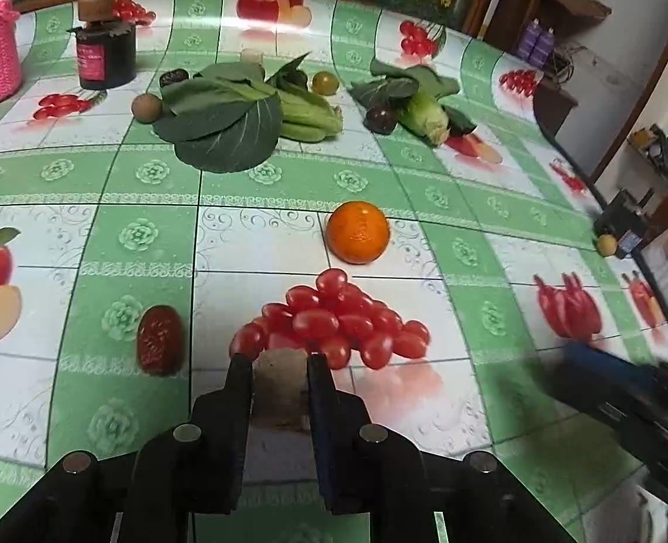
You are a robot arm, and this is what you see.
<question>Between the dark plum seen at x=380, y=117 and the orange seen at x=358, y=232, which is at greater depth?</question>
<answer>the dark plum</answer>
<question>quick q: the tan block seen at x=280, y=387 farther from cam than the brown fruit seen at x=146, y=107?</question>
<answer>no</answer>
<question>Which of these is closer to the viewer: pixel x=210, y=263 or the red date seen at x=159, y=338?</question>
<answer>the red date seen at x=159, y=338</answer>
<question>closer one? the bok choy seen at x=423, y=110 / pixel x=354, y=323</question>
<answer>pixel x=354, y=323</answer>
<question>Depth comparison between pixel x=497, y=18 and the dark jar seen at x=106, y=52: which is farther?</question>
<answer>pixel x=497, y=18</answer>
